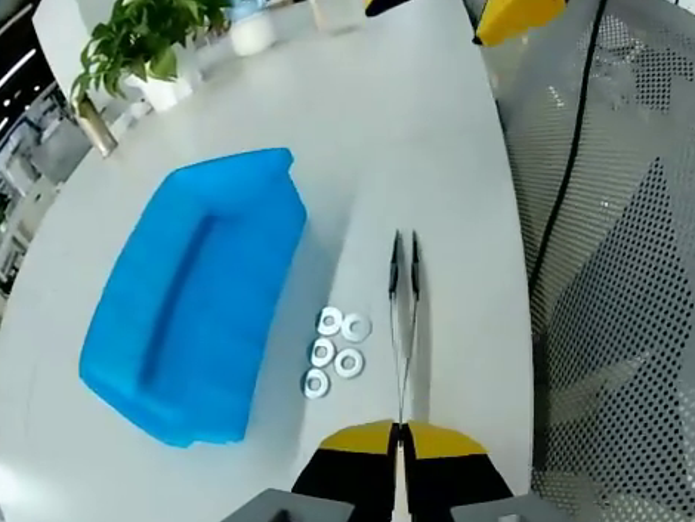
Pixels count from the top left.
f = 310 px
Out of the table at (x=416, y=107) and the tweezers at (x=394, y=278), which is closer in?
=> The tweezers.
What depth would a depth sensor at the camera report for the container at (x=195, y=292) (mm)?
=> 209 mm.
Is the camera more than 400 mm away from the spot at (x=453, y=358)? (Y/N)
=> N.
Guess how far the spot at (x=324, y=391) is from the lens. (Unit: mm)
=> 151 mm.
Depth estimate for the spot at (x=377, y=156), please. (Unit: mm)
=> 239 mm.
